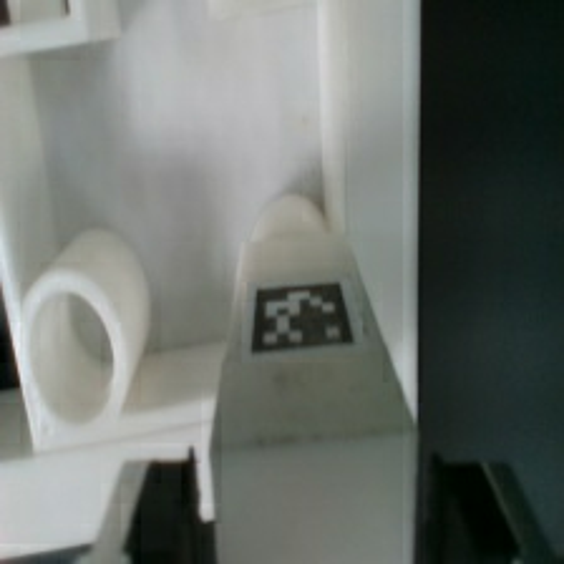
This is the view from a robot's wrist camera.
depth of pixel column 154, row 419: 0.129 meters
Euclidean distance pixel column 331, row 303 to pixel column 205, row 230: 0.067 meters
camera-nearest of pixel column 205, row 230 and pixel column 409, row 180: Pixel column 409, row 180
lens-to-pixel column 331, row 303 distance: 0.089 meters
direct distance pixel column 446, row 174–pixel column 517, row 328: 0.048 meters
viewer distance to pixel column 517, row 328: 0.157 meters
